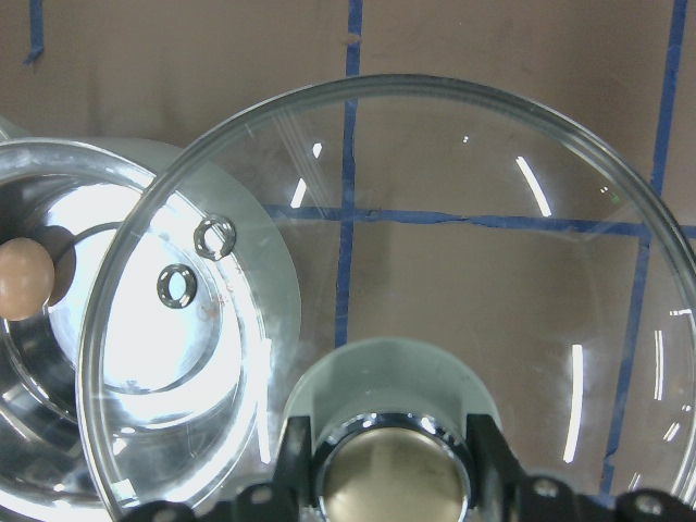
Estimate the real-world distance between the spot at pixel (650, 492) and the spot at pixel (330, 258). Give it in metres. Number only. 0.311
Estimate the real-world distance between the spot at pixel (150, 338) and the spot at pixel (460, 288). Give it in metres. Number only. 0.240
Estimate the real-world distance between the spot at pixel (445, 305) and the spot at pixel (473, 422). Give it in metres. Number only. 0.261
